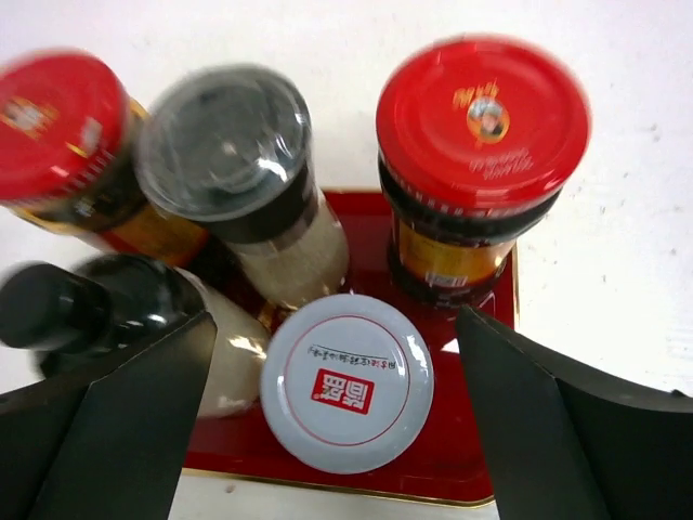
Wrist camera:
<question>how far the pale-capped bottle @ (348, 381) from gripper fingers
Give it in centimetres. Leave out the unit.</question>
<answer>2.2</answer>
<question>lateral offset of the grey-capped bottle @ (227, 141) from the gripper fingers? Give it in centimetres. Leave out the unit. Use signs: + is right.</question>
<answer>-3.5</answer>
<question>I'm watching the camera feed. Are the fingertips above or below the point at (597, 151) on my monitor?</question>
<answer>below</answer>
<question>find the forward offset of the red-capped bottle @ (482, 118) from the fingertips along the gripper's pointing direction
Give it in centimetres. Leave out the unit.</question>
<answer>3.7</answer>
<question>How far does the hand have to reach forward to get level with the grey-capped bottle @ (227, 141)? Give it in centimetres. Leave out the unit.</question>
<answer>4.1</answer>
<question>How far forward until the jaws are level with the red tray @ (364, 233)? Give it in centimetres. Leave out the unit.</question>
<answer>10.7</answer>
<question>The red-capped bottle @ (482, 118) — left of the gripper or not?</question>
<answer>nope</answer>
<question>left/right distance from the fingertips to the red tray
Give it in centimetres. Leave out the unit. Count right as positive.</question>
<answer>+1.6</answer>
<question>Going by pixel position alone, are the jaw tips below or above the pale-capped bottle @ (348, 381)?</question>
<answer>above</answer>
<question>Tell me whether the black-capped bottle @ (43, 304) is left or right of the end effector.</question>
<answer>left</answer>
